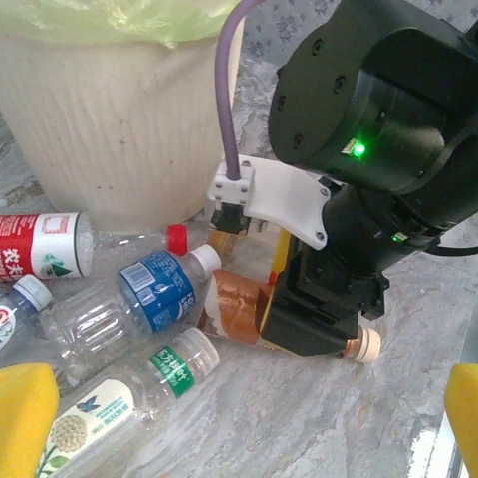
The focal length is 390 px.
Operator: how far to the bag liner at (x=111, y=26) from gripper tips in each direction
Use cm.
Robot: 8.5 cm left, 8.7 cm up, 19.8 cm forward
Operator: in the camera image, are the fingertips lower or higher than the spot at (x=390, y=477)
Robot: higher
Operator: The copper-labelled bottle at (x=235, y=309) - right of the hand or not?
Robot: nope
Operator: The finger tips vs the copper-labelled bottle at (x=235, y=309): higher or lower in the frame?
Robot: lower
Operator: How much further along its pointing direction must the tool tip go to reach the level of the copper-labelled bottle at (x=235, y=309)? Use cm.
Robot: 20.0 cm
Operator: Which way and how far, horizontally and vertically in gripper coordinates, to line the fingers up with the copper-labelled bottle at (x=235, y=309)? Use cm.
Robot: 1.1 cm left, 12.1 cm down
